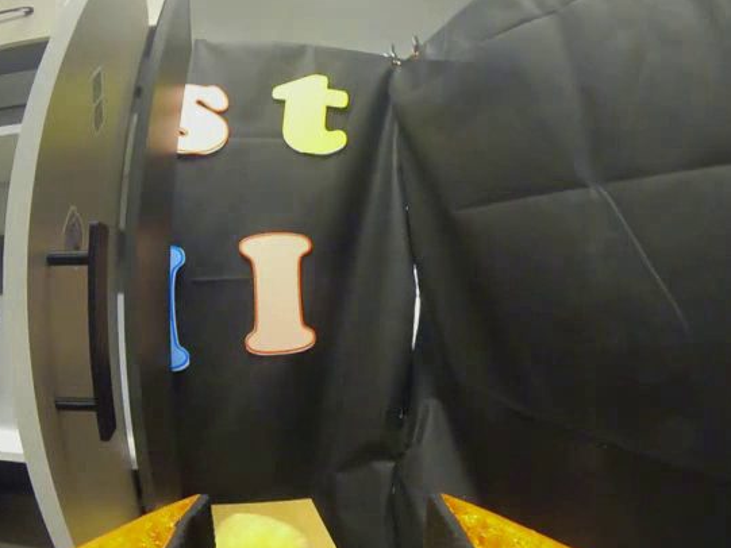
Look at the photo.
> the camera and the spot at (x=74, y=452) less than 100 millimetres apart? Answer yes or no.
No.
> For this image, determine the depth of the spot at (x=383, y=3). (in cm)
Approximately 115.0 centimetres.
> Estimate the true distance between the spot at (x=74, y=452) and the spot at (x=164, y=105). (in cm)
Approximately 46.3 centimetres.
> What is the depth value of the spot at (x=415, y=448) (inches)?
Approximately 32.4 inches.
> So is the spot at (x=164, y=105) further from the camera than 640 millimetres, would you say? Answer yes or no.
No.
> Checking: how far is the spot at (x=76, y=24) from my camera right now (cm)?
Approximately 17.0 centimetres.
